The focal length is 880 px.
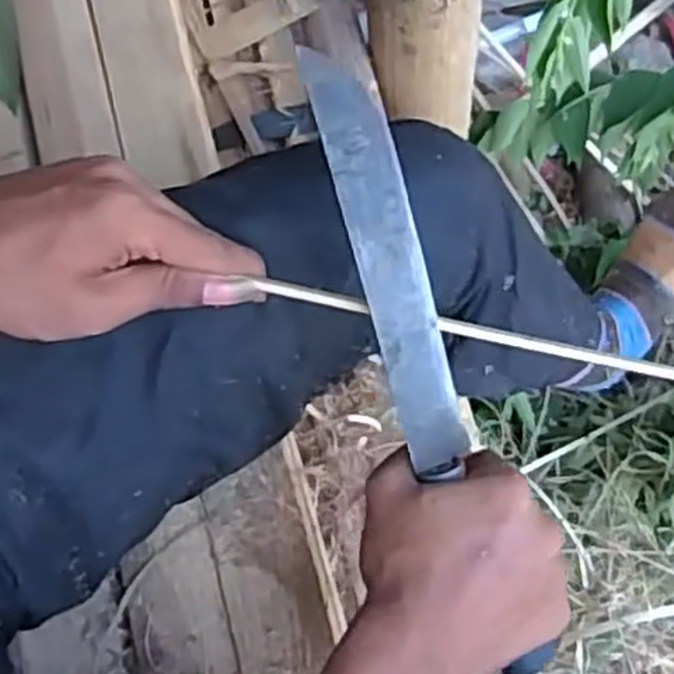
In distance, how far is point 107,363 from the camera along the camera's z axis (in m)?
0.410

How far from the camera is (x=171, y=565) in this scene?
468mm

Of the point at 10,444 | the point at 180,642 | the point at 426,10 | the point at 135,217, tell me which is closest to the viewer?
the point at 135,217

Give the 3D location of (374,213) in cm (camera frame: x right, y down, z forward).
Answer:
(1.6, -5.0, 35.9)

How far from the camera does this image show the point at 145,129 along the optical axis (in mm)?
541

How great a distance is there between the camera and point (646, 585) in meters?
1.046

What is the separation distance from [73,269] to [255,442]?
0.472ft

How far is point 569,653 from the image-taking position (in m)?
1.056

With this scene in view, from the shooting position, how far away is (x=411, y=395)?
0.382m

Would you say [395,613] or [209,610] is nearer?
[395,613]

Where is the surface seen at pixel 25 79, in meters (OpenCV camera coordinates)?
(-0.197, -0.165, 0.582)

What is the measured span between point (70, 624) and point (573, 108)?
1.961ft

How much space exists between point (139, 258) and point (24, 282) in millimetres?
43

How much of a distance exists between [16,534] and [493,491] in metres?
0.211

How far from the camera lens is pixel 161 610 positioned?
1.520 ft

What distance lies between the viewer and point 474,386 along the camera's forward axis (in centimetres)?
57.7

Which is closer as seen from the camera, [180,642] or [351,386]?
[180,642]

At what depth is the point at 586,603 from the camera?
104.9cm

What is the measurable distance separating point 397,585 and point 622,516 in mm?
762

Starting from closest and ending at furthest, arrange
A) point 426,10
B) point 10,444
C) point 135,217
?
point 135,217, point 10,444, point 426,10

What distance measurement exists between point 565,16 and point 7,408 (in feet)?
1.487

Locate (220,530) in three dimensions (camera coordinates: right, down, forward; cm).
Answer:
(-6.0, 10.1, 46.8)

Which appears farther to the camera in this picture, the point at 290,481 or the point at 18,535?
the point at 290,481
